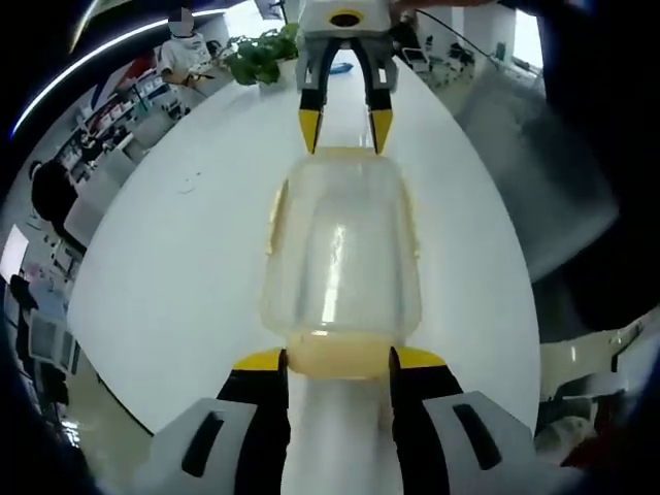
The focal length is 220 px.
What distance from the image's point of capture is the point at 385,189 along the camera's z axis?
0.766 ft

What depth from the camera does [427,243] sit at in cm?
24.7

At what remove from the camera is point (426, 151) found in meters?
0.344

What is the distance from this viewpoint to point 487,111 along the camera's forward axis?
13.13 inches

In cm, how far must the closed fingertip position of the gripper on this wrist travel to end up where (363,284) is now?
9.3

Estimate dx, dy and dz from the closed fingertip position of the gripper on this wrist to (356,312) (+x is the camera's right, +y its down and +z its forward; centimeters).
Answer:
(2.2, 1.2, 7.7)

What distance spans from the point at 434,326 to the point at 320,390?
0.429 ft

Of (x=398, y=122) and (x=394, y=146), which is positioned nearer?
(x=394, y=146)

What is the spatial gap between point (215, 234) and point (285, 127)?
0.311m

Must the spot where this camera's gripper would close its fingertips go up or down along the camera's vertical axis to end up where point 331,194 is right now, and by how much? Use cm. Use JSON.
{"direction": "up", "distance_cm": 10.8}

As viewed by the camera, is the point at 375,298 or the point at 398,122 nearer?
the point at 375,298

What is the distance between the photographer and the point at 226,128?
1.755ft

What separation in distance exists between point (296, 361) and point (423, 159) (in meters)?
0.352

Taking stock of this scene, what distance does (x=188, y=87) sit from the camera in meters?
0.855

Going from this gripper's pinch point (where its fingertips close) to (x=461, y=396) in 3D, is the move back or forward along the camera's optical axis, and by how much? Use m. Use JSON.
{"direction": "back", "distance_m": 0.069}

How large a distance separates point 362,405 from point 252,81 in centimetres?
99.9

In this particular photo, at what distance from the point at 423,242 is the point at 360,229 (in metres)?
0.084

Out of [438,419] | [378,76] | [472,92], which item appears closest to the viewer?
[438,419]

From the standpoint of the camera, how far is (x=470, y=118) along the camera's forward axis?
39.1 cm

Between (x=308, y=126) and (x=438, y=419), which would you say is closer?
(x=438, y=419)

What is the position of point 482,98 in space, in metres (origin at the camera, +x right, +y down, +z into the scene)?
(0.340, -0.346, 0.333)

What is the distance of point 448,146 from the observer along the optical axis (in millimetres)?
347

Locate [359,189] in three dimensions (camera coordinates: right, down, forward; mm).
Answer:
(25, -63, 234)

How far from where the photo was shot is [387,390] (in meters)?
0.171

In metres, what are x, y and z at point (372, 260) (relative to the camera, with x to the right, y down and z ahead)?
(0.037, 0.014, 0.218)

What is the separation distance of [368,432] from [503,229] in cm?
30.2

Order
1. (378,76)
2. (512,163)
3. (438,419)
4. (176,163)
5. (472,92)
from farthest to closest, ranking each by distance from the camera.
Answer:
(176,163), (472,92), (512,163), (378,76), (438,419)
